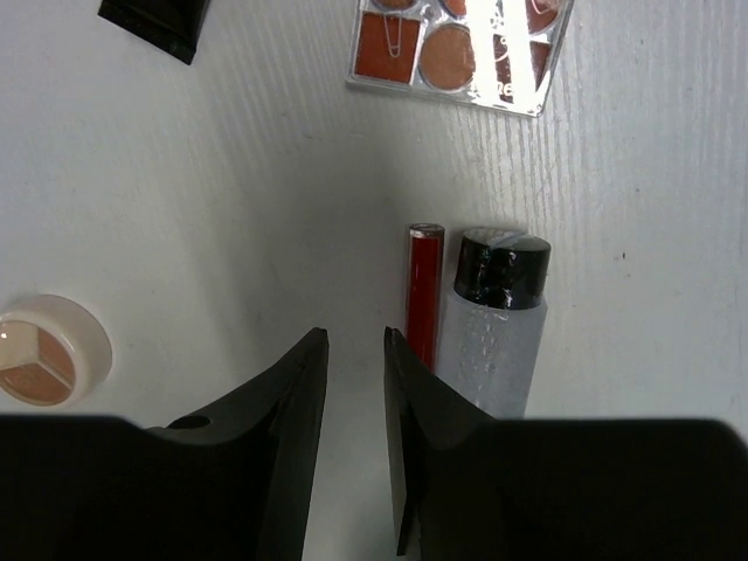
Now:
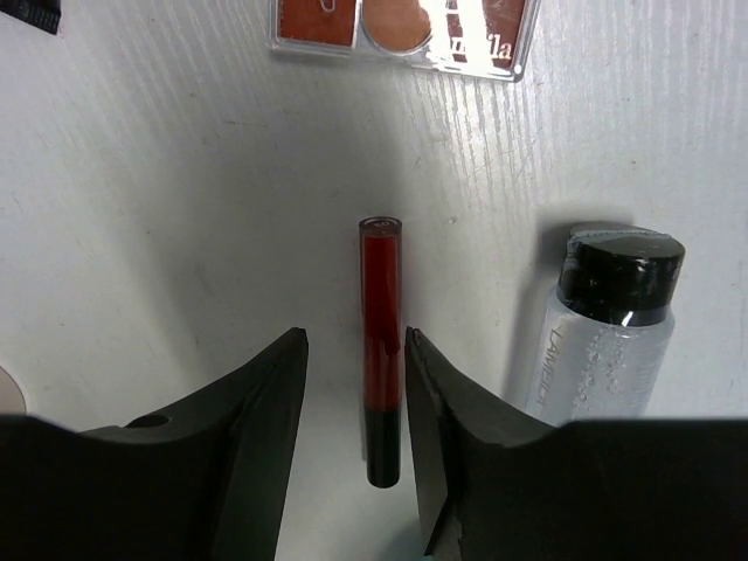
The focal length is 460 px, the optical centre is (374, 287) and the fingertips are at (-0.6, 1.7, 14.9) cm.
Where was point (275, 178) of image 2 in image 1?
[339, 183]
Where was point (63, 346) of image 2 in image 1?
[151, 310]
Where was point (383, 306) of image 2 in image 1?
[425, 297]
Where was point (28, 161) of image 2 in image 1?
[152, 158]
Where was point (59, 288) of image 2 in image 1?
[156, 260]
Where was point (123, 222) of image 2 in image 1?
[215, 211]
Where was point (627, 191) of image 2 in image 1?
[631, 214]
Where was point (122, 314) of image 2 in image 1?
[203, 288]
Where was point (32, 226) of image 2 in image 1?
[145, 208]
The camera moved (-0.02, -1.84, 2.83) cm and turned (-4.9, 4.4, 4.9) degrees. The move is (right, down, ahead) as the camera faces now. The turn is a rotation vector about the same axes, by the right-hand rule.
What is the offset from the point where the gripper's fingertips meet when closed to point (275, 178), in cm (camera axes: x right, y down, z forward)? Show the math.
Same point in image 1: (339, 183)
Lens distortion: small
With the camera's turn undone = (339, 183) rotated by (4.9, -4.4, -4.9) degrees = (291, 145)
Parallax in y = 145 - 178 = -33 px
Pixels from centre = 145 - 287 = -142 px
Depth = (focal length × move down - pixels from centre × move ahead) / parallax = (460 × (-1.84) - (-142) × 2.83) / (-33) = (-846.4 - (-401.86)) / (-33) = -444.54 / (-33) = 13.5 cm
Right of the camera = (x - centre x) × depth / focal length = (275 - 374) × 13.5 / 460 = -2.9 cm
Down from the camera = (y - centre y) × depth / focal length = (178 - 287) × 13.5 / 460 = -3.2 cm
From the fingertips = (right, down, depth) - fingertips = (-2.9, -3.2, 13.5) - (-0.6, 1.7, 14.9) = (-2.3, -4.9, -1.4) cm
Between the fingers? no
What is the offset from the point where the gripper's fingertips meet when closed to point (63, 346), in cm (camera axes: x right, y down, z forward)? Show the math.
Same point in image 1: (151, 310)
Lens distortion: small
With the camera's turn undone = (151, 310) rotated by (4.9, -4.4, -4.9) degrees = (107, 292)
Parallax in y = 292 - 346 = -54 px
Pixels from centre = 292 - 287 = 5 px
Depth = (focal length × move down - pixels from centre × move ahead) / parallax = (460 × (-1.84) - 5 × 2.83) / (-54) = (-846.4 - 14.15) / (-54) = -860.55 / (-54) = 15.9 cm
Right of the camera ≈ -10.9 cm
Down from the camera ≈ 2.1 cm
From the fingertips = (right, down, depth) - fingertips = (-10.9, 2.1, 15.9) - (-0.6, 1.7, 14.9) = (-10.3, 0.4, 1.0) cm
Between the fingers? no
